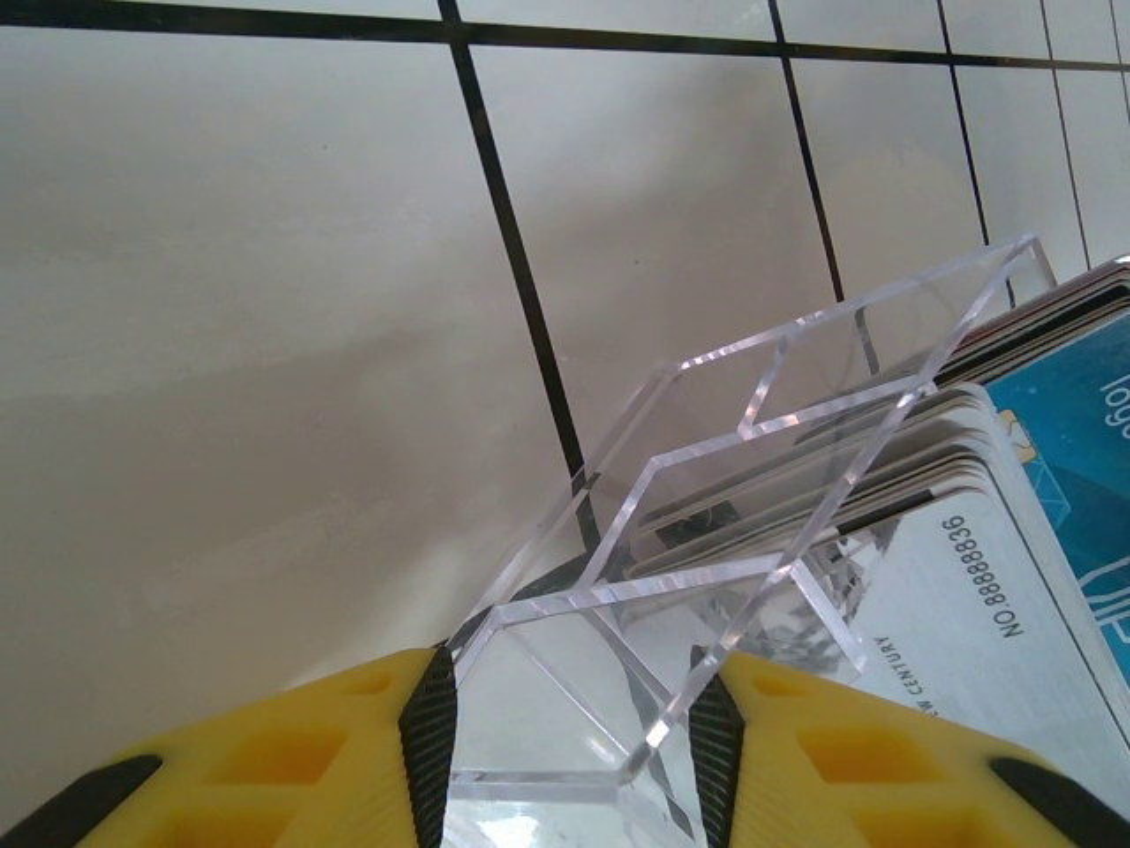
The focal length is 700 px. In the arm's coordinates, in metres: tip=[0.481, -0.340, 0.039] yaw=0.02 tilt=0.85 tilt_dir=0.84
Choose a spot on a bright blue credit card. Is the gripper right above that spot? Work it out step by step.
Bright blue credit card: at (1065, 401)
Where the gripper would land: (475, 652)
Offset right in the image ≈ 0.058 m
Offset up in the image ≈ 0.038 m
Image right, in the arm's axes = (cos(yaw), sin(yaw)) = (cos(0.02), sin(0.02)) = (1.000, 0.020)
Image up, in the arm's axes = (-sin(yaw), cos(yaw)) = (-0.020, 1.000)
Move = offset right * image right + offset up * image up = 0.058 * (1.000, 0.020) + 0.038 * (-0.020, 1.000) = (0.057, 0.039) m
Goal = tip + move = (0.481, -0.340) + (0.057, 0.039) = (0.538, -0.301) m
Distance to move = sqrt(0.057^2 + 0.039^2) = 0.069 m
Lined up (within 0.02 m)? 0.069 >= 0.02, so no
